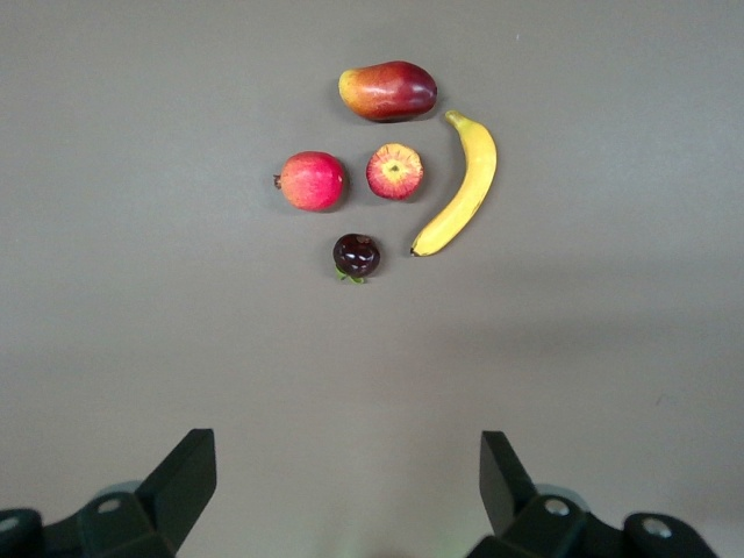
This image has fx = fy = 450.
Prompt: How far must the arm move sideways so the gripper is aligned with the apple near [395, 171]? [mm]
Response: Right 34 millimetres

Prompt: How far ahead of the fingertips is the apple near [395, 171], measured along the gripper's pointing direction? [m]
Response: 0.397 metres

